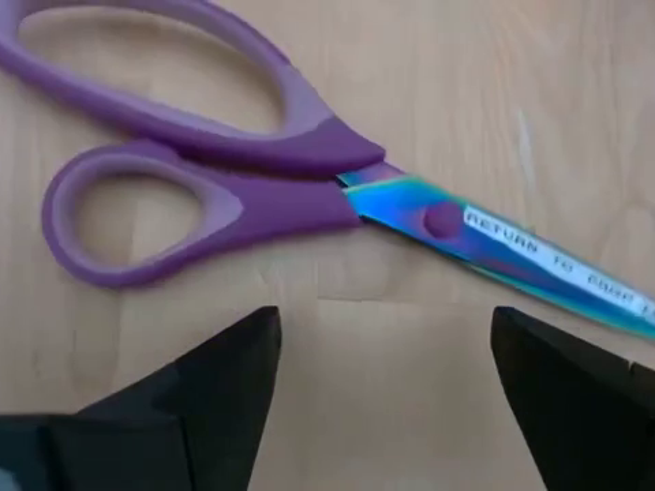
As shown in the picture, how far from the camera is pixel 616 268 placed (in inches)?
5.02

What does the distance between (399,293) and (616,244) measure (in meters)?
0.070

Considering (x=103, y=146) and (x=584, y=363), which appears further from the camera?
(x=103, y=146)

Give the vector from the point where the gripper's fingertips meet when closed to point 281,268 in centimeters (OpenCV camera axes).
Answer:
(-2.6, -1.3, 0.5)

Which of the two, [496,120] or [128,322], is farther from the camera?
[496,120]

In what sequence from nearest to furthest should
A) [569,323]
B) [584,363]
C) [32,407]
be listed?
[584,363] → [32,407] → [569,323]

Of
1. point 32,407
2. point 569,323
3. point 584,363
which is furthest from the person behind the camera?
point 569,323

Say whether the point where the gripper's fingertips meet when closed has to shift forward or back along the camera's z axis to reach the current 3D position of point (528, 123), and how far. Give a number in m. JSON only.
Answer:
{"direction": "forward", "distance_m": 0.022}

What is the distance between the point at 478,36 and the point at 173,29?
0.293ft

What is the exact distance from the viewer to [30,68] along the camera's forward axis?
0.104m

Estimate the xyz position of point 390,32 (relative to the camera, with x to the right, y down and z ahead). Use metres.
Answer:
(0.019, -0.063, 0.129)

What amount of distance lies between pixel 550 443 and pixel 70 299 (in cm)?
10.9

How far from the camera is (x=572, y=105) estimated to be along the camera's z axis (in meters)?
0.134

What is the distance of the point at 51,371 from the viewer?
0.338 feet

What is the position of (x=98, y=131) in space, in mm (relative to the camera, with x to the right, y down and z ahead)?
(-58, -29, 113)

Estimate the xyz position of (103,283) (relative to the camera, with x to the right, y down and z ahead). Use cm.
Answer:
(-5.2, 0.9, 10.3)

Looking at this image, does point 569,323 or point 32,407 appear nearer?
point 32,407

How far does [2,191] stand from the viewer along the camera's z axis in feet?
0.355

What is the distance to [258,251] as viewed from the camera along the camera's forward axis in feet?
0.374

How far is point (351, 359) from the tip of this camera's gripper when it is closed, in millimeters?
13

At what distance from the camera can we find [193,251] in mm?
105

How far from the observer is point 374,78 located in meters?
0.126

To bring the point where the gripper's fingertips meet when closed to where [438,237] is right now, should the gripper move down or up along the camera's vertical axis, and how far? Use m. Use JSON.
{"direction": "up", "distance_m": 0.021}

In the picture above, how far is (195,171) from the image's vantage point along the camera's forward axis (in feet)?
0.350

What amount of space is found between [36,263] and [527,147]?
136 mm

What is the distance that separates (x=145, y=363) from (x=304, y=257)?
0.046 m

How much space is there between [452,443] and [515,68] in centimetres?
11.1
